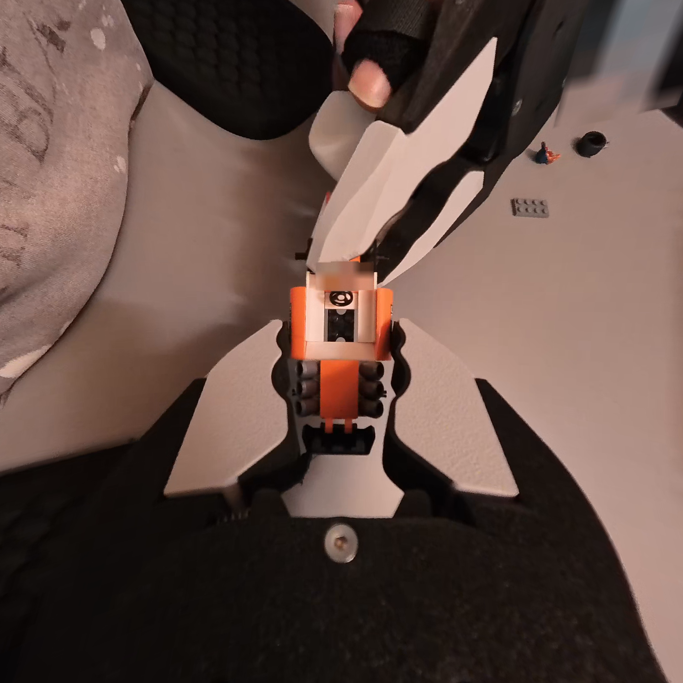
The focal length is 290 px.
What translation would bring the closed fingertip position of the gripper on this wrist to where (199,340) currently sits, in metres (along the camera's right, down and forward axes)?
(-0.098, 0.007, 0.054)

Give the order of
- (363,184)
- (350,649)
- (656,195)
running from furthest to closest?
1. (656,195)
2. (363,184)
3. (350,649)

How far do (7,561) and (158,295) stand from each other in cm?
15.9

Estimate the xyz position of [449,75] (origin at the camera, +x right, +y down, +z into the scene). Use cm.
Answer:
(3.3, -8.0, 8.7)

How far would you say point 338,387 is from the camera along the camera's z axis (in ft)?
0.40

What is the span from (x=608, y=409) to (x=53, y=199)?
1.301ft

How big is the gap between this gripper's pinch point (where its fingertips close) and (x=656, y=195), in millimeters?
361

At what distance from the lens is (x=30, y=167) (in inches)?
5.58

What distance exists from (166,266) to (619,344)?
36.6 cm

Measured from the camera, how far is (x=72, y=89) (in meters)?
0.16

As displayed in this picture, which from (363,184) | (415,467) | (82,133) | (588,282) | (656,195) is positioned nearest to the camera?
(415,467)

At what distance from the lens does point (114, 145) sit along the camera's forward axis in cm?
18.3

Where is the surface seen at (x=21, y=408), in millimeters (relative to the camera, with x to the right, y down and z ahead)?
(-197, 41, 176)

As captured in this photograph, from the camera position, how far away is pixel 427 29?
0.09 meters

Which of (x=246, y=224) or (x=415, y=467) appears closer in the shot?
(x=415, y=467)

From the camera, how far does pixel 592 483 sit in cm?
21.5

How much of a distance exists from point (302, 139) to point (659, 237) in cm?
34.1

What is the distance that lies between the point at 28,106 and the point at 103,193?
0.05 meters

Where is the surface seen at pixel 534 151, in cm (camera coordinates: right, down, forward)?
(18.1, -17.8, 26.9)

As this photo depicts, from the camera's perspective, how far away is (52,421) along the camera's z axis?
17.7cm

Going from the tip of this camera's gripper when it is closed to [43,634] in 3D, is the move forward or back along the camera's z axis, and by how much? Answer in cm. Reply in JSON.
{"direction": "back", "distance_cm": 10.2}

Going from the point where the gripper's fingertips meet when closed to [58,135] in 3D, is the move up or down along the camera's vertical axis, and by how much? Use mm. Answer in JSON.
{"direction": "up", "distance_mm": 100}

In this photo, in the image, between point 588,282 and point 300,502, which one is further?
point 588,282

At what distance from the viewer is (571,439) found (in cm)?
22.0

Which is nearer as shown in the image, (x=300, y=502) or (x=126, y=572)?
(x=126, y=572)

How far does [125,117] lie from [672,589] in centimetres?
51.0

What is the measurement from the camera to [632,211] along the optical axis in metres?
0.27
